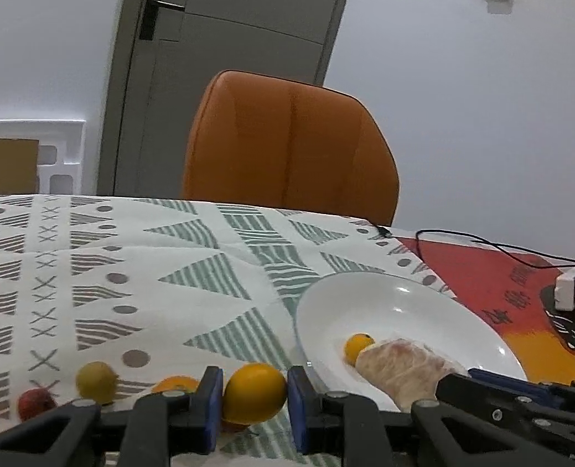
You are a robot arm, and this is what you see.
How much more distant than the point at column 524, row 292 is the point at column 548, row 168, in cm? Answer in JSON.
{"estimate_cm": 24.8}
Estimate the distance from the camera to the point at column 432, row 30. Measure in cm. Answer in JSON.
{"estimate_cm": 115.9}
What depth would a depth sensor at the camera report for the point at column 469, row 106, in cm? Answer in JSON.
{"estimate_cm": 104.8}
